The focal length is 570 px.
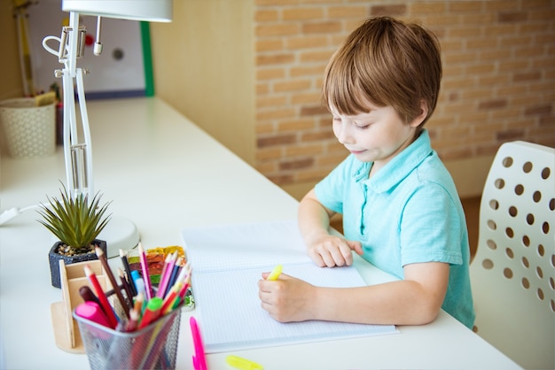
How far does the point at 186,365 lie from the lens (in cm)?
72

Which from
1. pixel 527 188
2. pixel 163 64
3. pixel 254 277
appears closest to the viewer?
pixel 254 277

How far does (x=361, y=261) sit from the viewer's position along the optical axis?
100 cm

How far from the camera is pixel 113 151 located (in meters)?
1.66

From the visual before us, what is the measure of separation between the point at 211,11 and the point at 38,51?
70cm

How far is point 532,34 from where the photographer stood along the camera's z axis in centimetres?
296

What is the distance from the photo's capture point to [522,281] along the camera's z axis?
1195mm

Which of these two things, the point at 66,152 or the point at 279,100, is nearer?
the point at 66,152

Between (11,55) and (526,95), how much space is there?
2.50 meters

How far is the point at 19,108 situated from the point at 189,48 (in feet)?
3.22

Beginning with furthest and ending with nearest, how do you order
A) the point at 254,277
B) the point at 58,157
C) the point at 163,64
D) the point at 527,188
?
the point at 163,64, the point at 58,157, the point at 527,188, the point at 254,277

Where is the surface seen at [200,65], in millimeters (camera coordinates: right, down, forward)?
(-328, -514, 2445)

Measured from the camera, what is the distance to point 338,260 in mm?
947

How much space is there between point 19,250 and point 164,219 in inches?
10.9

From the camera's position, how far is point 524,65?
3.00 meters

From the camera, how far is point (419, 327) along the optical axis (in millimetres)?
798

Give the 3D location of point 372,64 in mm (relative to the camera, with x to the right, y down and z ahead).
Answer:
(156, -198, 936)

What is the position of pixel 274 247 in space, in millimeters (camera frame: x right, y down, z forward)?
(-6, 113, 1030)

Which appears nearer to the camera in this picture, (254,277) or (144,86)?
(254,277)

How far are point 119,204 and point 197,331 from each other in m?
0.58

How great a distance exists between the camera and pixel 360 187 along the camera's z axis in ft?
3.59

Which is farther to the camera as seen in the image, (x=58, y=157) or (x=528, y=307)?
(x=58, y=157)

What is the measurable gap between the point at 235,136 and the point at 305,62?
46cm
